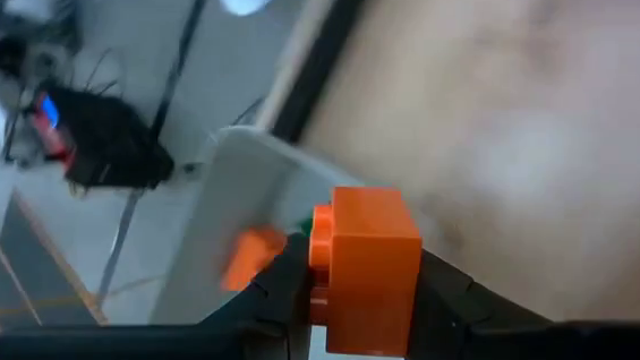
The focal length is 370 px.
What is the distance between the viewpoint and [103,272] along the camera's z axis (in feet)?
6.467

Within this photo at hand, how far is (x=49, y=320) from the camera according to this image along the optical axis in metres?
2.313

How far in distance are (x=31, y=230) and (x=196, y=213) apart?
2990mm

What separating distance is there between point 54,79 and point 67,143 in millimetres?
1211

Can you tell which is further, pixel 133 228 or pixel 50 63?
pixel 50 63

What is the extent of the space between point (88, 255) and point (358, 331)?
242.5 cm

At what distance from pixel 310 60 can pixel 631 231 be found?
0.665 ft

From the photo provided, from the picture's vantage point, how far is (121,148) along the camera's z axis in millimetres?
1531

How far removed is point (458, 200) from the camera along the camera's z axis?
0.214m

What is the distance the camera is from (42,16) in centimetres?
220.3

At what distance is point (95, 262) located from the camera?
2016 mm

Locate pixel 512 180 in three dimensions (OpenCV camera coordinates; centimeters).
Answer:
(10.5, 0.0, 20.0)

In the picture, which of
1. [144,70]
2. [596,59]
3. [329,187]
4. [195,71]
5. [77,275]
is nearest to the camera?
[596,59]

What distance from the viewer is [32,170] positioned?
8.156 feet

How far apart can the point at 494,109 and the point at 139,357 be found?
0.703ft

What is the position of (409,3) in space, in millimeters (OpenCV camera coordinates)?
(56, -111, 234)

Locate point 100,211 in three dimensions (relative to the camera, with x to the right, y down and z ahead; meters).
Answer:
(-1.225, 0.174, 2.003)

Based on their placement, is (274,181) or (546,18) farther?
(274,181)

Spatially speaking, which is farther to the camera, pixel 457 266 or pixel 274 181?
pixel 274 181

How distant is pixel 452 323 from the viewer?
63 millimetres

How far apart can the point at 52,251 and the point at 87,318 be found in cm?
56.5

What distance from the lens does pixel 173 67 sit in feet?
5.528

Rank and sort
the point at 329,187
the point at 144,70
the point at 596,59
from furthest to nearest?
the point at 144,70, the point at 329,187, the point at 596,59
